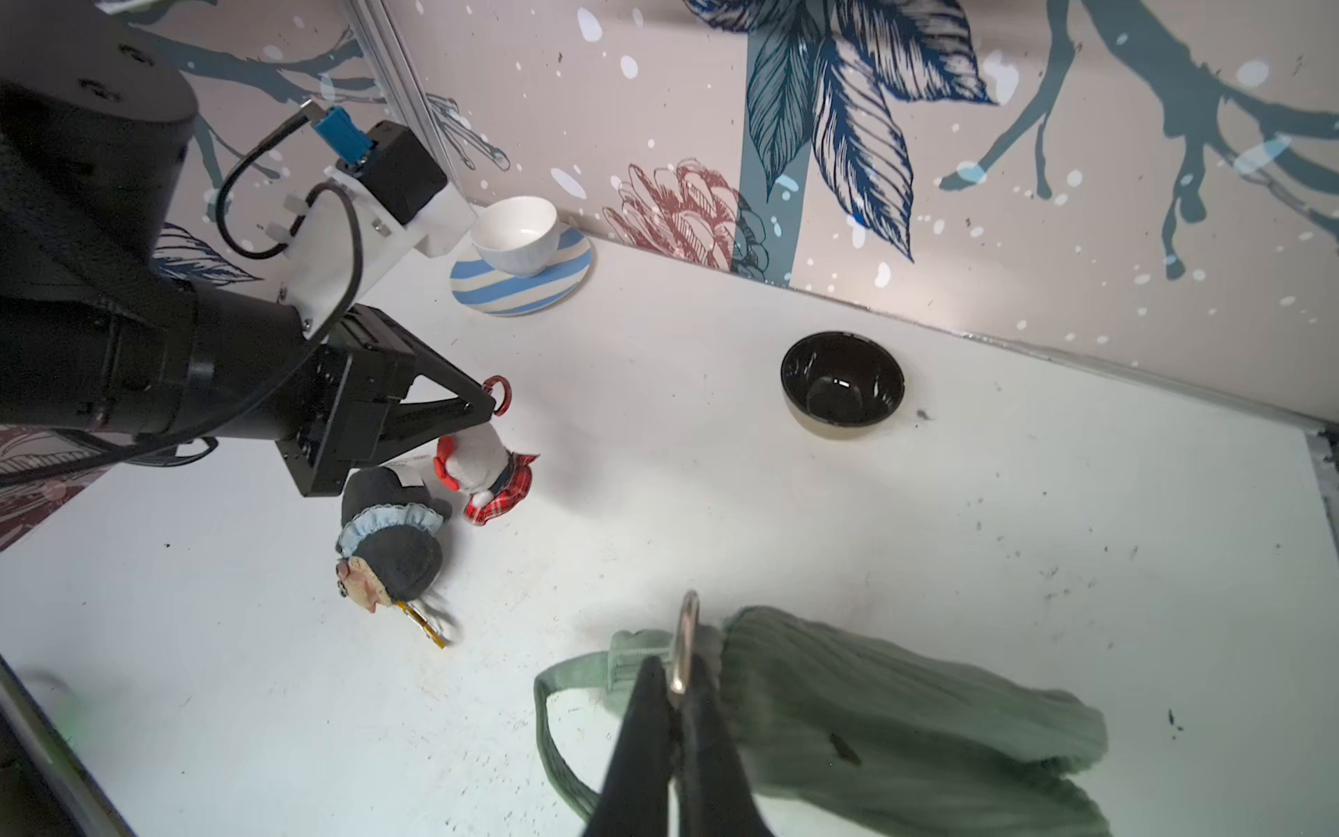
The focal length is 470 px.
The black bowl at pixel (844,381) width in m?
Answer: 0.114 meters
